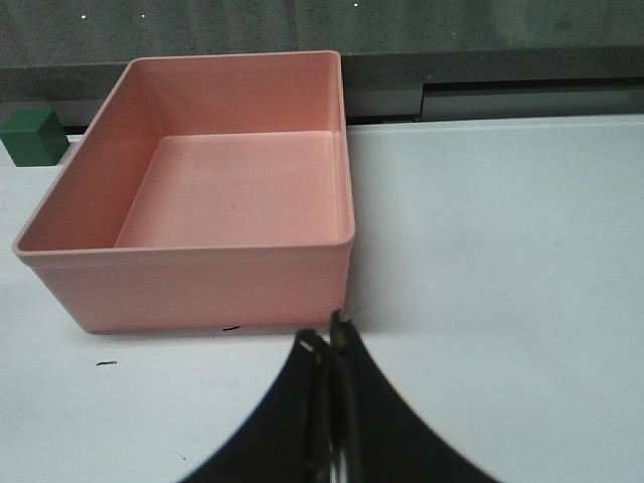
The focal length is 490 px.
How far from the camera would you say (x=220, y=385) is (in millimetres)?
372

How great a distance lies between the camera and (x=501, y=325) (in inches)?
15.94

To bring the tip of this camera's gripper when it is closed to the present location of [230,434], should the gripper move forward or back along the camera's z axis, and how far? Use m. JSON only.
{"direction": "forward", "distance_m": 0.229}

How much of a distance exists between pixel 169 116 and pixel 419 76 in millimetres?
307

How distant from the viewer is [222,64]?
0.567 metres

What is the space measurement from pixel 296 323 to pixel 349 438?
34.0 cm

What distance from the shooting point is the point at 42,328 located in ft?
1.367

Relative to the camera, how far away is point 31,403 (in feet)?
1.206

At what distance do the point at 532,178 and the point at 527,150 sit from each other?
0.179 feet

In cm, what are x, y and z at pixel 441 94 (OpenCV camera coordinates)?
(15.4, -17.0, 62.4)

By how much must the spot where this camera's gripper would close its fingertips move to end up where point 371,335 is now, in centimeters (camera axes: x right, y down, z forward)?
(4.0, 5.4, 28.5)

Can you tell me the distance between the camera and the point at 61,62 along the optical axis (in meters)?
0.582

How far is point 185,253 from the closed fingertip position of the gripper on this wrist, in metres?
0.243

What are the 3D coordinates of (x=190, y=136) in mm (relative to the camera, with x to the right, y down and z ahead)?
(-162, -118, 627)

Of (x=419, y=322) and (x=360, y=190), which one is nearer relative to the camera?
(x=419, y=322)

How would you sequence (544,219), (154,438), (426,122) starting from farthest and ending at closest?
(426,122) > (544,219) > (154,438)

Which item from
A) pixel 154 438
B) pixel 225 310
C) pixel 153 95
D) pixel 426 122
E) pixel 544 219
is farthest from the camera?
pixel 426 122

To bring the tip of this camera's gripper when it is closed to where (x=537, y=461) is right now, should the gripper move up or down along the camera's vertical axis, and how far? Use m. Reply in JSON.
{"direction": "down", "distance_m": 0.119}

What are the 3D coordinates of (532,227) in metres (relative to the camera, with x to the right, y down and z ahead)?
(0.210, -0.002, 0.488)

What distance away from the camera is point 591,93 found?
2.035 feet

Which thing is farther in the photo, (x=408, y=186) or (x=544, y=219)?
(x=408, y=186)

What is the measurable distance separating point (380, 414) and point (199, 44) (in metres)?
0.606

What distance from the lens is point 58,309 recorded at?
431 mm

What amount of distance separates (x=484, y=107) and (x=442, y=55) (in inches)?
3.89

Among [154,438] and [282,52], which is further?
[282,52]

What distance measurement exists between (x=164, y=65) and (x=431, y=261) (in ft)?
1.210

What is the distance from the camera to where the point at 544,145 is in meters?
0.591
